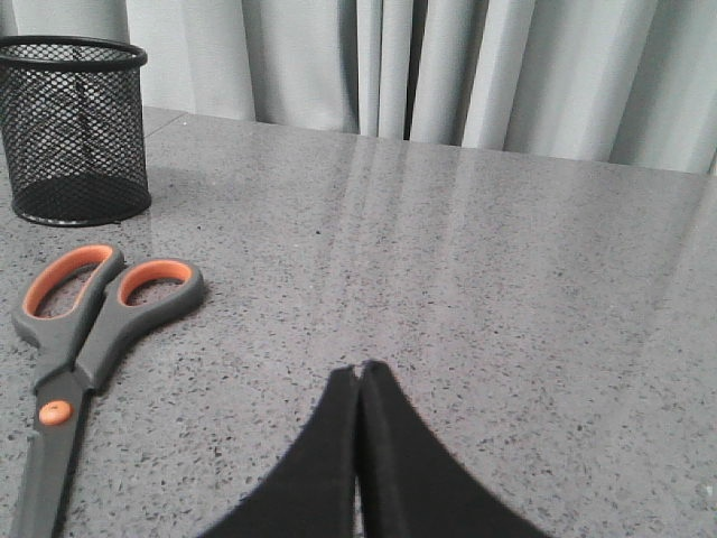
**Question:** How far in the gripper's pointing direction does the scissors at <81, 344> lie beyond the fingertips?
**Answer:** About 4.1 in.

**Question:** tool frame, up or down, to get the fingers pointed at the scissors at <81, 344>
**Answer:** Down.

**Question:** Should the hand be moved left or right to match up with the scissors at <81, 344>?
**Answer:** Left.

